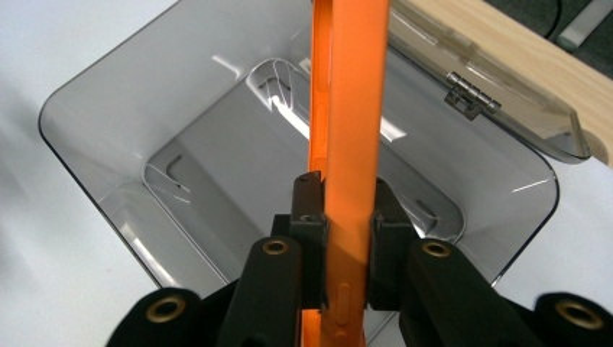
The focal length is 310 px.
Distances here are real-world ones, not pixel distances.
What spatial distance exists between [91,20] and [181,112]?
0.162 metres

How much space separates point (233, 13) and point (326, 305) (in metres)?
0.225

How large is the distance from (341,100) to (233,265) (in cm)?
19.6

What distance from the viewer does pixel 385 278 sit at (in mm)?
75

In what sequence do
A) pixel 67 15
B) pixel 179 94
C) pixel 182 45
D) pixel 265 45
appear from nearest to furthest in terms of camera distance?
pixel 182 45 → pixel 179 94 → pixel 265 45 → pixel 67 15

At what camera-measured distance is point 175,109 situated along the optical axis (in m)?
0.258

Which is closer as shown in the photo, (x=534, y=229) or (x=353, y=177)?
(x=353, y=177)

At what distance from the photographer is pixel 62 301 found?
0.776ft

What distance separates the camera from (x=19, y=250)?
0.251 meters

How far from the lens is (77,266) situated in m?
0.244

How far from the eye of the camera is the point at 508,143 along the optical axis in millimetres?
253

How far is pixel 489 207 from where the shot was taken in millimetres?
238

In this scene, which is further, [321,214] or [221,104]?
[221,104]

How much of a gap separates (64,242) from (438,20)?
396 mm

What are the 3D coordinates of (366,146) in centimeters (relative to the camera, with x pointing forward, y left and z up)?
(7.3, -1.4, 0.6)

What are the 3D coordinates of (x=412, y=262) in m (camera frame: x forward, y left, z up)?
(0.067, -0.023, -0.019)

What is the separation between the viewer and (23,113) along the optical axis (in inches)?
11.43

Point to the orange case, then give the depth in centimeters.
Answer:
(347, 145), 7.3 centimeters
